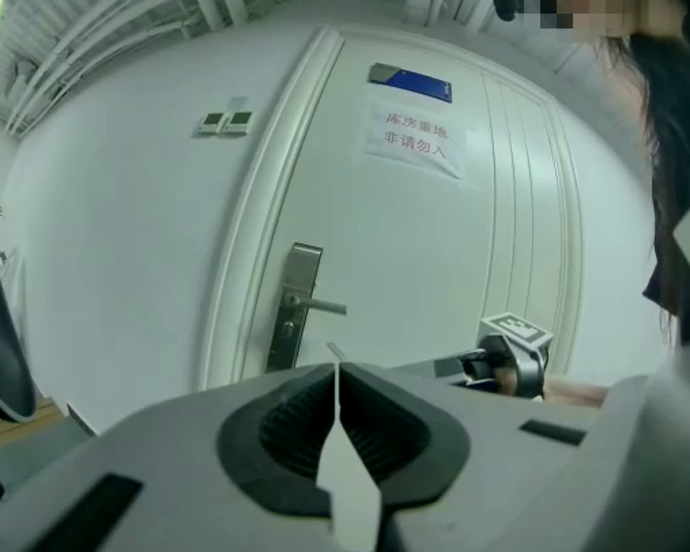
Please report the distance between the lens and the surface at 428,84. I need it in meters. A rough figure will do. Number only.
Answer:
0.50
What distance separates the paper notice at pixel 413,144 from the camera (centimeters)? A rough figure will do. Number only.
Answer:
49
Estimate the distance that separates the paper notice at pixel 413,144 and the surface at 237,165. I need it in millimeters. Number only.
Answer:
491
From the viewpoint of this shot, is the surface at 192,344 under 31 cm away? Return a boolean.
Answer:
false
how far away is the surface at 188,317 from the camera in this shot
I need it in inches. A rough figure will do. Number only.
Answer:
18
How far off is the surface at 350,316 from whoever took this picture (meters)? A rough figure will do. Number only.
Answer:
0.47
